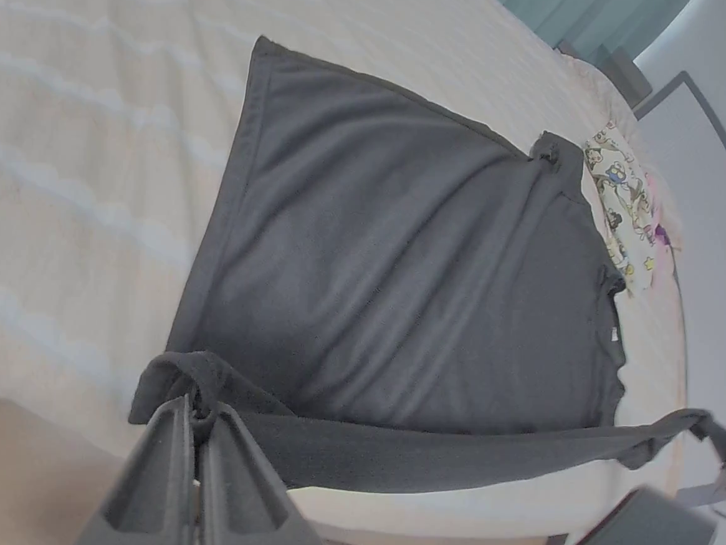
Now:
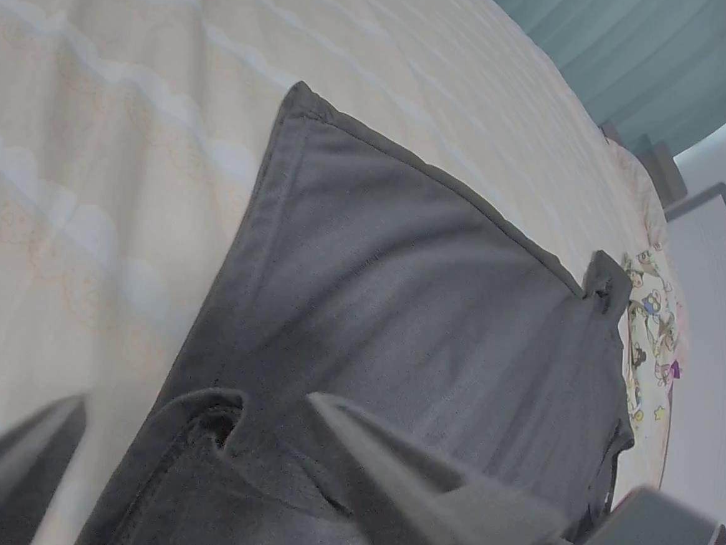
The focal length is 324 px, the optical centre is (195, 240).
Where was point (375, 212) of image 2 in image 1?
[323, 100]
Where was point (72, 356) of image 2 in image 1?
[166, 180]
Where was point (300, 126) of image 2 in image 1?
[266, 61]
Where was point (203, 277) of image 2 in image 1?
[228, 139]
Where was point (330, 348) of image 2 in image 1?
[311, 166]
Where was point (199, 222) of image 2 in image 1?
[219, 114]
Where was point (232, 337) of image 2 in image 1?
[252, 161]
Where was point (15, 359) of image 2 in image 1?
[132, 187]
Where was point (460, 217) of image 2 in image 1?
[387, 101]
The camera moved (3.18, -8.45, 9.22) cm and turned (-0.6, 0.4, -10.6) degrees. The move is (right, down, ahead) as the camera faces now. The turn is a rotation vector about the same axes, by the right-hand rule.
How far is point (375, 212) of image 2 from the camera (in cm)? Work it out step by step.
In image 1: (323, 100)
Lens distortion: too large to triangulate
Estimated depth ≈ 15.7 cm
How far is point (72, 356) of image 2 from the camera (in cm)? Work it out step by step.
In image 1: (166, 180)
Lens distortion: too large to triangulate
Estimated depth ≈ 10.9 cm
